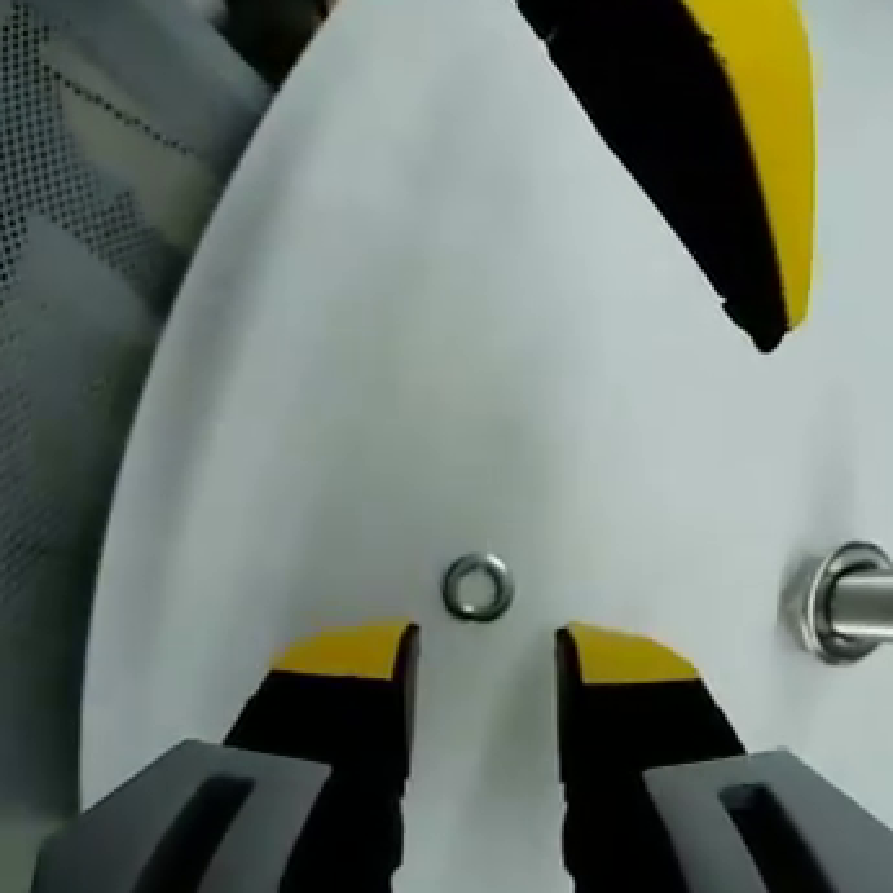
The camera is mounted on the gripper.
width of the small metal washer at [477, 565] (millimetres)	20
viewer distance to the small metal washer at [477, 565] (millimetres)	145
